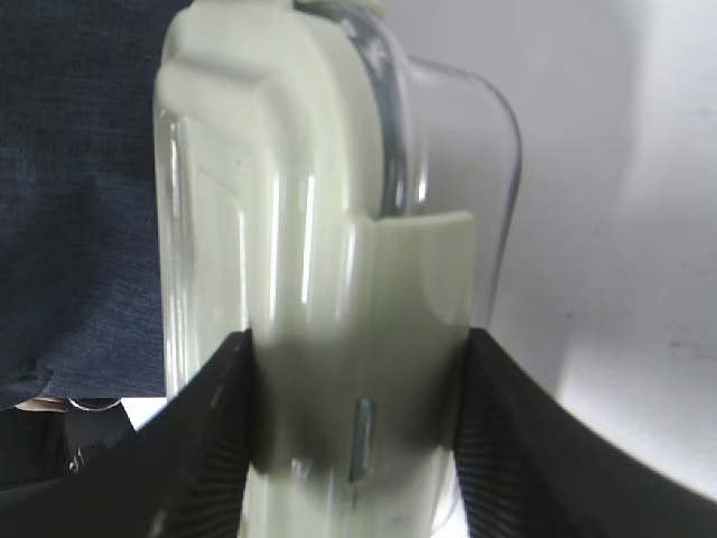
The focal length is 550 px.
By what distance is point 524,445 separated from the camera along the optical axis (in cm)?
7.5

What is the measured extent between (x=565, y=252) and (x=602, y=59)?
4.8 cm

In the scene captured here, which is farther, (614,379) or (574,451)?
(614,379)

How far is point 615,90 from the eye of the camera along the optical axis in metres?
0.13

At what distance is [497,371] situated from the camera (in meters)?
0.10

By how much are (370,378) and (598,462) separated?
0.129 ft

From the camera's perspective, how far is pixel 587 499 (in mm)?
62

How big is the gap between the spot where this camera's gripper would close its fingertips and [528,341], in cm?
5.8

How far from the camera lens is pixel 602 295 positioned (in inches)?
5.37

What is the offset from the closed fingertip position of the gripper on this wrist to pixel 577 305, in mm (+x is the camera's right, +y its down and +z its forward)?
(57, -11, 21)

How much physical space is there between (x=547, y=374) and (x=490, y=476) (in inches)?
2.70

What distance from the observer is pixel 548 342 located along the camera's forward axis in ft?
0.49

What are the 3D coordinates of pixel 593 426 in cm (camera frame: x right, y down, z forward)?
(5.8, 4.5, 13.9)

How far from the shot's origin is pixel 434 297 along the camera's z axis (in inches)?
3.84

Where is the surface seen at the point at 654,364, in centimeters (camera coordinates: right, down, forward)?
(6.7, 2.6, 12.7)

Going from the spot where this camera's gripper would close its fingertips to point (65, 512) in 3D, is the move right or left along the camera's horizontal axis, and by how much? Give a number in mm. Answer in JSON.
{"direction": "left", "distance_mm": 30}

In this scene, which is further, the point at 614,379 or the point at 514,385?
the point at 614,379

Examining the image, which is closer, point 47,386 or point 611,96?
point 611,96

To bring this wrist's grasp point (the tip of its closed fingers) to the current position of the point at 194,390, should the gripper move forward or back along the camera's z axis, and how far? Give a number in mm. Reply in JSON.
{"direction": "back", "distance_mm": 32}

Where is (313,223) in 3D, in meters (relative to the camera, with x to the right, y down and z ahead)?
(-0.008, -0.004, 0.096)

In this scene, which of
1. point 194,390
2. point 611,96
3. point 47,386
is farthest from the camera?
point 47,386

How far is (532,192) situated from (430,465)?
3.09 inches

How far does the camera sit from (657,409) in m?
0.13

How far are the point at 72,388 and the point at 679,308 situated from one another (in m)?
0.24

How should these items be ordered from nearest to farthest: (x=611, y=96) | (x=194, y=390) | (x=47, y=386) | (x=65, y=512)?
(x=65, y=512) → (x=194, y=390) → (x=611, y=96) → (x=47, y=386)

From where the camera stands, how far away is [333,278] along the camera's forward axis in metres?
0.09

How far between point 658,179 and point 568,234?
1.01 inches
